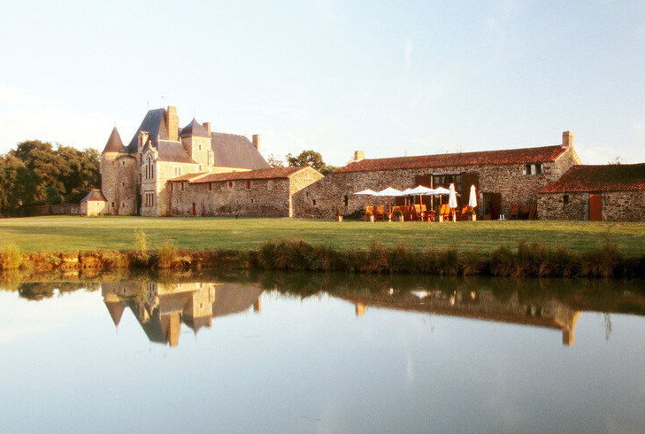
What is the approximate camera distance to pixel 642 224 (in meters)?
19.2

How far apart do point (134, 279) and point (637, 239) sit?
42.0 feet

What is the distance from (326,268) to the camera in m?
15.2

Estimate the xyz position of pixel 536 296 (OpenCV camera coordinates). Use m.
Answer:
(3.89, 1.44, 10.63)

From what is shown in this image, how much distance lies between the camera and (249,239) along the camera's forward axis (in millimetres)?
19252

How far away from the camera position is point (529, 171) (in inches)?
1080

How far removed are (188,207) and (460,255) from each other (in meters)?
29.4

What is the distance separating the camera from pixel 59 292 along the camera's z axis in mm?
12327

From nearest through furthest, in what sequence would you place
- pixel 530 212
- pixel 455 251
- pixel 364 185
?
pixel 455 251 → pixel 530 212 → pixel 364 185

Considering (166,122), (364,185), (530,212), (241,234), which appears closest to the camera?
(241,234)

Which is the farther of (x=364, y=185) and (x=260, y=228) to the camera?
(x=364, y=185)

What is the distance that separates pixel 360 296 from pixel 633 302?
4757 millimetres

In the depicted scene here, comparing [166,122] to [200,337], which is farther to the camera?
[166,122]

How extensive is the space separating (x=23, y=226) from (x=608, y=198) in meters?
24.8

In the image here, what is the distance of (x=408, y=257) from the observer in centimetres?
1449

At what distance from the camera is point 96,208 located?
46.2 meters

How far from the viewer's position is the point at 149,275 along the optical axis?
49.1 feet

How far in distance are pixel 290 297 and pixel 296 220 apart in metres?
17.5

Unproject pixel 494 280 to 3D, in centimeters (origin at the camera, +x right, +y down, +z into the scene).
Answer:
(376, 139, 1293)

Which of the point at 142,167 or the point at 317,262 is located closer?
the point at 317,262

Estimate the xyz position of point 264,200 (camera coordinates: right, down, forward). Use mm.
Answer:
(-3292, -906, 35710)

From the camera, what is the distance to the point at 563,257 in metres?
13.1

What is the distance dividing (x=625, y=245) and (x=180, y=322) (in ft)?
36.3
